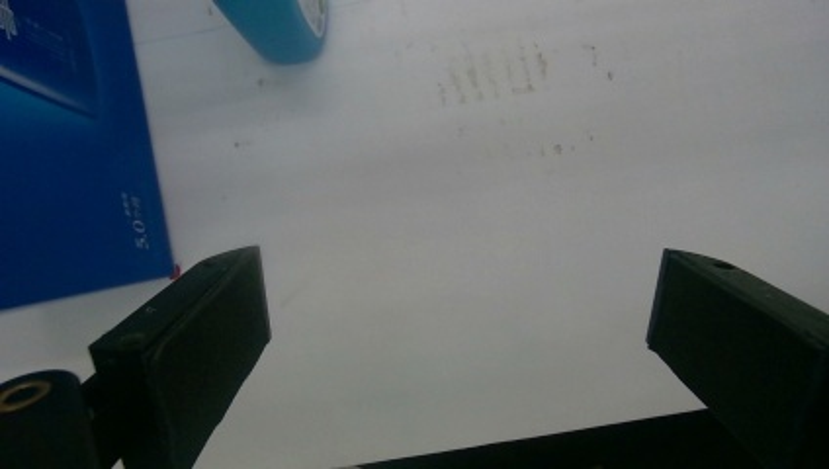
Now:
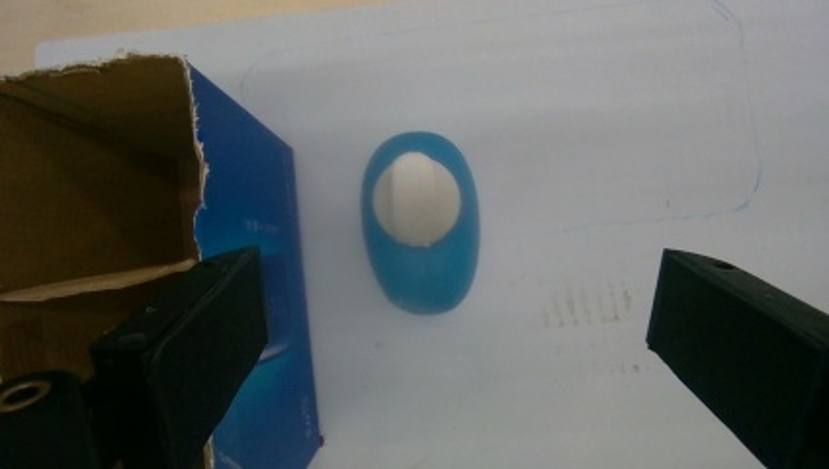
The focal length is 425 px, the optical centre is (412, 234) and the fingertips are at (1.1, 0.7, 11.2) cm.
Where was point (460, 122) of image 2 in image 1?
out of view
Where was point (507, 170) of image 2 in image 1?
out of view
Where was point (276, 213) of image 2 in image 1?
out of view
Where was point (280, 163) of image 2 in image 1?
out of view
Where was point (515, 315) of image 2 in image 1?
[405, 94]
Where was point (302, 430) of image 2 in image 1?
[127, 236]
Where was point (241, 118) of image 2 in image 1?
out of view
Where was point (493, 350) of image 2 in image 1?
[381, 140]
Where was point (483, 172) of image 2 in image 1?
out of view
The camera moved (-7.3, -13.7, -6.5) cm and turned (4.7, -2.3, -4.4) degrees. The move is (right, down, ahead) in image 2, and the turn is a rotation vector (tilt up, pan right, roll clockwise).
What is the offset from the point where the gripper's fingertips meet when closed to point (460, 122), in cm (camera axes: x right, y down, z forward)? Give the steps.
Same point in image 1: out of view, so can't triangulate
Estimated depth ≈ 35.4 cm
Right of the camera = (x - centre x) · depth / focal length = (460 - 412) · 35.4 / 425 = 4.0 cm
Down from the camera = (y - centre y) · depth / focal length = (122 - 234) · 35.4 / 425 = -9.3 cm
From the fingertips = (right, down, depth) - fingertips = (4.0, -9.3, 35.4) - (1.1, 0.7, 11.2) = (2.9, -10.0, 24.2) cm
Would closing now pinch that exact spot? no
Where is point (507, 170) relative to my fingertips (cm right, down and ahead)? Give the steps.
Same point in image 1: out of view, so can't triangulate
Estimated depth ≈ 35.4 cm
Right of the camera = (x - centre x) · depth / focal length = (507 - 412) · 35.4 / 425 = 7.9 cm
Down from the camera = (y - centre y) · depth / focal length = (170 - 234) · 35.4 / 425 = -5.3 cm
From the fingertips = (right, down, depth) - fingertips = (7.9, -5.3, 35.4) - (1.1, 0.7, 11.2) = (6.8, -6.0, 24.2) cm
Would closing now pinch that exact spot? no
